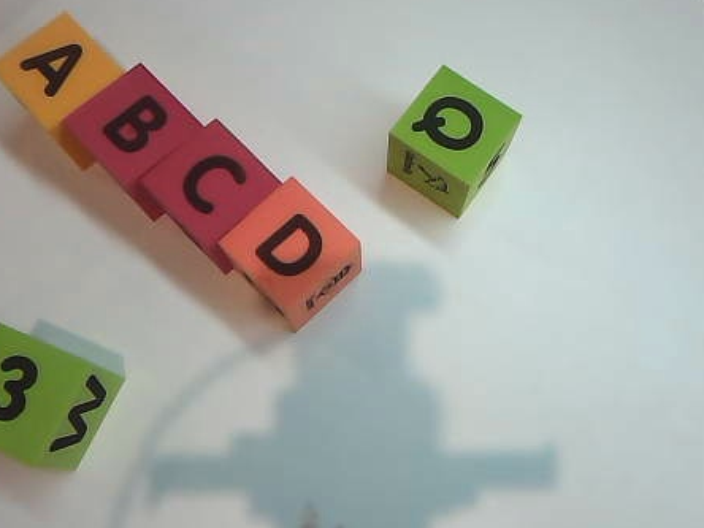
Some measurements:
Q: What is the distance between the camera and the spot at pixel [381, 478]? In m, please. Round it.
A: About 0.37 metres
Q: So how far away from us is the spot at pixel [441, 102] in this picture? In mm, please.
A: About 380 millimetres
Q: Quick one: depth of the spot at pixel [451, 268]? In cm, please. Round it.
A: About 41 centimetres
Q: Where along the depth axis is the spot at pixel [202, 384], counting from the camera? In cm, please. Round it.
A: About 39 centimetres
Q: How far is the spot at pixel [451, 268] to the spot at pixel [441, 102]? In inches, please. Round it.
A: About 4 inches
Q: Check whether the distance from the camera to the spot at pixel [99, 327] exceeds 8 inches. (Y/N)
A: Y
